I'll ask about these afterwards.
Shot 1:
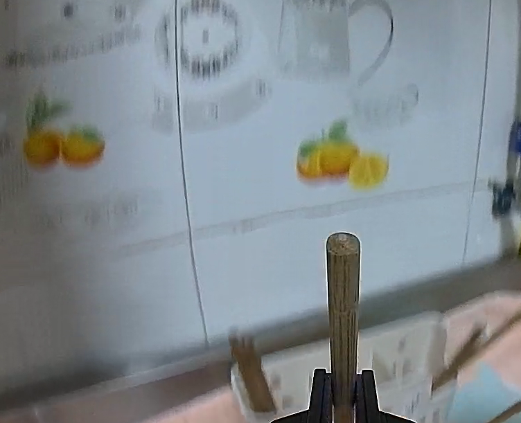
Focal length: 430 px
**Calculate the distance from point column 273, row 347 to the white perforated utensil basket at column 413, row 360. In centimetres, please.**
13.6 cm

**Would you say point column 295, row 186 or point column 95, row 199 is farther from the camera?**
Point column 295, row 186

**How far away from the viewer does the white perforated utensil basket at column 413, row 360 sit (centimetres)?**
36.8 cm

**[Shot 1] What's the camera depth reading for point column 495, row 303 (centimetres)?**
49.3 cm

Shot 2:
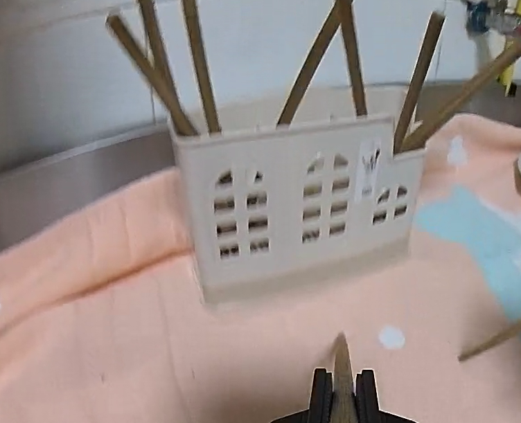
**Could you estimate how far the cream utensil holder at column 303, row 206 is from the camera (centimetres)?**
30.1 cm

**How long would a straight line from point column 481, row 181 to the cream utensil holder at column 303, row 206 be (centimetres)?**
30.7 cm

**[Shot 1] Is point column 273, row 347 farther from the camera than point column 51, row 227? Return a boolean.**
True

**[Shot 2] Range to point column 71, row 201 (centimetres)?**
35.2 cm

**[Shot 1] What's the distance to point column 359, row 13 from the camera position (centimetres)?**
34.6 cm

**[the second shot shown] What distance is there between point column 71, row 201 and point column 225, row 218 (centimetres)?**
15.6 cm

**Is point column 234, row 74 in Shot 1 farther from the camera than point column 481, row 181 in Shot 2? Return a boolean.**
False

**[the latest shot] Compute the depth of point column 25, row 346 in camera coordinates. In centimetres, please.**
29.6 cm

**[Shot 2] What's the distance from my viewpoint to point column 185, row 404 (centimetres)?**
25.6 cm

